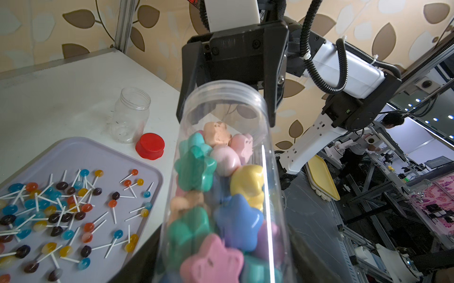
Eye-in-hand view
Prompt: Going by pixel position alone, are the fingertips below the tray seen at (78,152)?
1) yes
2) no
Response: 1

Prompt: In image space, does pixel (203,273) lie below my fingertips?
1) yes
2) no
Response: 1

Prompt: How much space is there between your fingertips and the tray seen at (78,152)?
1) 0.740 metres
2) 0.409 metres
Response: 2

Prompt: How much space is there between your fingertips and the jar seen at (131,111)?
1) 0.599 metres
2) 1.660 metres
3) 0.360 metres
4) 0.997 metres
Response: 3

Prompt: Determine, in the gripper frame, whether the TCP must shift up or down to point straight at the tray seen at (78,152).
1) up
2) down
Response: 2

